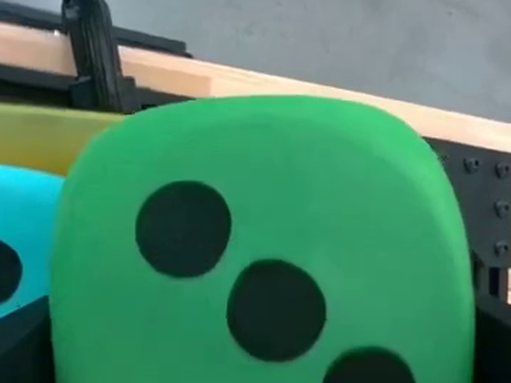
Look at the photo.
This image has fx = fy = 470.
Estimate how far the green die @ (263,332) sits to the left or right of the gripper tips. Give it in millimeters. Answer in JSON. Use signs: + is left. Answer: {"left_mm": 4}
